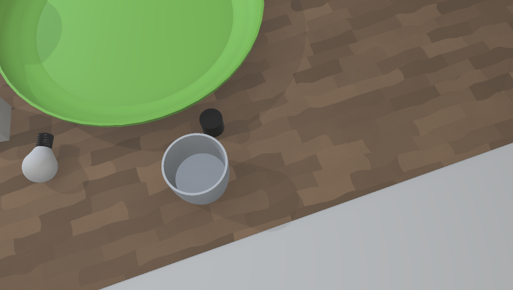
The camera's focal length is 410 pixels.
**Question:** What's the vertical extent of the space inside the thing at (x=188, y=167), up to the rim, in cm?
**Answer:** about 3cm

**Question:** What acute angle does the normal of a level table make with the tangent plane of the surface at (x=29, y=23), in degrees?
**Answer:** about 69°

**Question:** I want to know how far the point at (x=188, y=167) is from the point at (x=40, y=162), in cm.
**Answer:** about 11cm

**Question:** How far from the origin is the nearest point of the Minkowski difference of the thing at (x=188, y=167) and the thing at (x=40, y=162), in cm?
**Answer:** about 9cm

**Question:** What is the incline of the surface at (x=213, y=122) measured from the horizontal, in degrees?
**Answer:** about 0°

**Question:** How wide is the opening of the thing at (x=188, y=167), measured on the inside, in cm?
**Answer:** about 4cm

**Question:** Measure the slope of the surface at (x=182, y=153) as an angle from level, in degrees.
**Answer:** about 85°

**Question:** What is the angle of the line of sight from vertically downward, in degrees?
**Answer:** about 24°

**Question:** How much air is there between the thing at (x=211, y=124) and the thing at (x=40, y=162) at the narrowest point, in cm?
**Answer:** about 12cm

